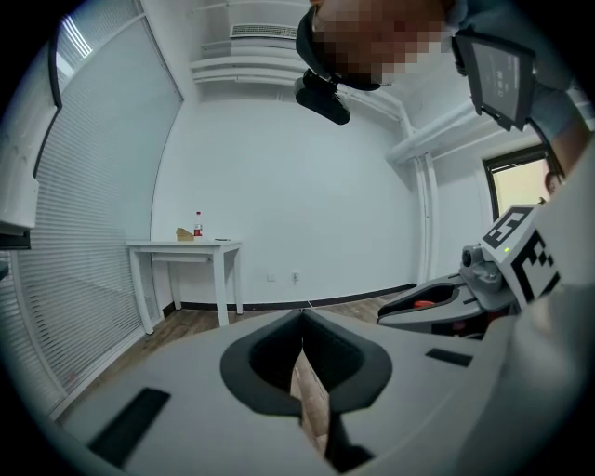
(1) How far is the spot at pixel 302,357 located from the spot at pixel 424,200 (feet)?
Solution: 7.3
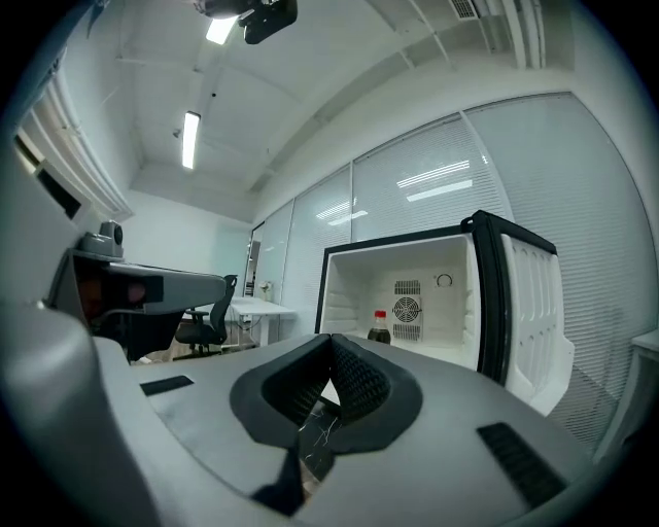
(2) How far is the spot at pixel 326,288 located from the spot at pixel 232,140 (feet)?
Solution: 10.8
